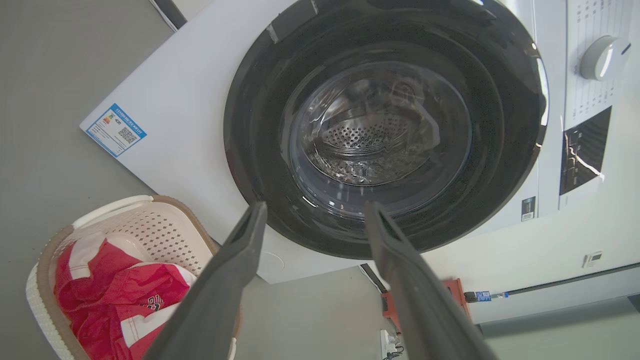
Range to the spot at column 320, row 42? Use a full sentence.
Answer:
The image puts the spot at column 320, row 42 at a depth of 29 centimeters.
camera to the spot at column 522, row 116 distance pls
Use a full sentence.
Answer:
From the look of it, the spot at column 522, row 116 is 32 centimeters from the camera.
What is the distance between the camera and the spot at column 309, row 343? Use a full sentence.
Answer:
Looking through the camera, the spot at column 309, row 343 is about 82 centimeters away.
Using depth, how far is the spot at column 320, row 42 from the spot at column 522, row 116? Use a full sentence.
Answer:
The estimated distance from the spot at column 522, row 116 to the spot at column 320, row 42 is 29 centimeters.
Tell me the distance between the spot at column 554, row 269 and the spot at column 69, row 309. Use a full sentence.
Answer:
The spot at column 554, row 269 and the spot at column 69, row 309 sit about 175 centimeters from each other.
